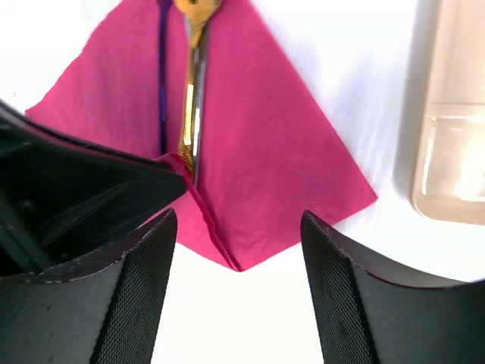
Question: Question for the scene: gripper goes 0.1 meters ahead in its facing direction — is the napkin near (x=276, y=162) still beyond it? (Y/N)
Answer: N

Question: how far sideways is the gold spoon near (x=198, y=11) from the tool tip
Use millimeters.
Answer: left 25 millimeters

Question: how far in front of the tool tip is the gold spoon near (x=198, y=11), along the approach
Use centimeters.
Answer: 11.0 centimeters

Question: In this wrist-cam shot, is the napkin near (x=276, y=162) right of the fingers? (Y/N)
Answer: Y

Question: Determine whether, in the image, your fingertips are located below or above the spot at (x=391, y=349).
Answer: above

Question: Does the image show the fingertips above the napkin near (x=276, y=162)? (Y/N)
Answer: N

